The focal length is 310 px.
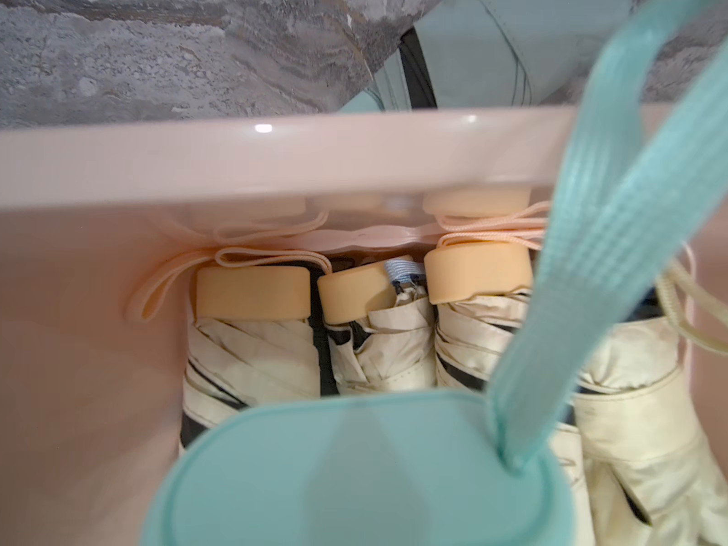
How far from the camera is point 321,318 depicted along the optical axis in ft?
0.508

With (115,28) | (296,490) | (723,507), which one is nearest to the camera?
(296,490)

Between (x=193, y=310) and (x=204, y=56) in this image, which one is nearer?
(x=193, y=310)

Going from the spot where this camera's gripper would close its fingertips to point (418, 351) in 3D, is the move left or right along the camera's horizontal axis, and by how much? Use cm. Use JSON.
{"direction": "right", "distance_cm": 2.3}

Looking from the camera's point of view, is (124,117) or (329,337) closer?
(329,337)

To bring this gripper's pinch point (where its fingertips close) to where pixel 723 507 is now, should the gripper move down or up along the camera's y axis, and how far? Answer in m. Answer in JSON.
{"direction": "down", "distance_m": 0.031}

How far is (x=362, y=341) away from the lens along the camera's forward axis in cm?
14.5

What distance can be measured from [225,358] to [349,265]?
0.071 m

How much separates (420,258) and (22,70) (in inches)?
10.01

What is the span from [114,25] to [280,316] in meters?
0.194

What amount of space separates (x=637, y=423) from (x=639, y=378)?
1.6 centimetres

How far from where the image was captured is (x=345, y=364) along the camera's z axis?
0.485 feet

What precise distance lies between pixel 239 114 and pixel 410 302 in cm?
14.8

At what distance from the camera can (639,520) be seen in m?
0.113

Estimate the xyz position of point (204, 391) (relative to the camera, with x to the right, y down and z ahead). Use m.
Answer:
(-0.068, 0.048, 0.131)

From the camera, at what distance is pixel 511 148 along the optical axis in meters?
0.047

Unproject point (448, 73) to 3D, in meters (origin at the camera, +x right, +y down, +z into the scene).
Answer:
(0.042, -0.092, 0.152)

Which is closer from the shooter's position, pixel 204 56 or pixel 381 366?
pixel 381 366

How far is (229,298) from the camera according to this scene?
5.43 inches

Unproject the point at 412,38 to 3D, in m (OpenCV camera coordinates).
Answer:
(0.025, -0.111, 0.156)

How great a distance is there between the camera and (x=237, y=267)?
0.458ft

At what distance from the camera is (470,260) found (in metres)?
0.131

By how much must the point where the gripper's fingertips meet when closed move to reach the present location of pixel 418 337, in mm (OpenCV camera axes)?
(23, -24, 50)

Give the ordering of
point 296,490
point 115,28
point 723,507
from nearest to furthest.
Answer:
point 296,490, point 723,507, point 115,28

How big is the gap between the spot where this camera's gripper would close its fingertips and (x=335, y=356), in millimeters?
62

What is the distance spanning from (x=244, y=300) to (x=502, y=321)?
112 mm

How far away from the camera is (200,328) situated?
0.454ft
